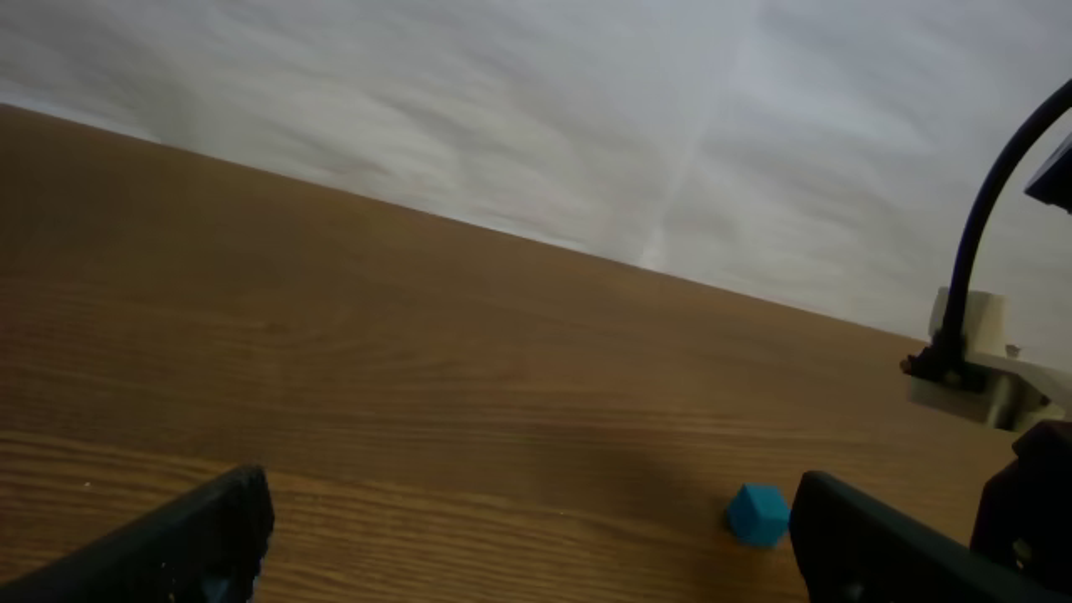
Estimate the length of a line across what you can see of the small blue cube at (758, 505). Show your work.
Real size ≈ 3.7 cm
Opposite edges: (753, 544), (762, 485)
Apparent size = sqrt((762 - 753)^2 + (544 - 485)^2) = 60 px
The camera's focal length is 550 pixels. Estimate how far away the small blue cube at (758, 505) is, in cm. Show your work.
Depth = focal length * real size / apparent size = 550 * 3.7 / 60 = 33.9 cm
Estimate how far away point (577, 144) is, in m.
0.59
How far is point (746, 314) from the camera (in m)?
0.66
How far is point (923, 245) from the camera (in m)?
0.69
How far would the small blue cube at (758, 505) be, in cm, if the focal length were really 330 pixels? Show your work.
Depth = focal length * real size / apparent size = 330 * 3.7 / 60 = 20.4 cm
